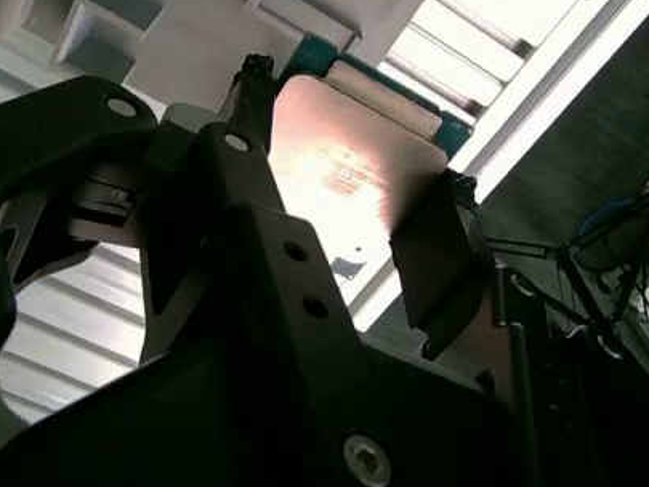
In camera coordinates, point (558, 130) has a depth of 128 centimeters.
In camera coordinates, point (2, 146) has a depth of 8 centimeters.
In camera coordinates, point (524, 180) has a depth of 135 centimeters.
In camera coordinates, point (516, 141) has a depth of 36 centimeters.
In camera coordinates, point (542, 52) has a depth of 33 centimeters.
